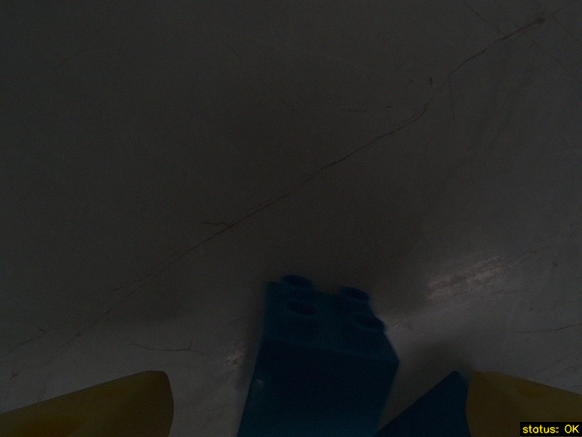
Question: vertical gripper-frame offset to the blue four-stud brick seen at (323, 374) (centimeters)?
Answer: Up by 0.7 cm

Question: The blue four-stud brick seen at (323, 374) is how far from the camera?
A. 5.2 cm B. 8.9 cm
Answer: B

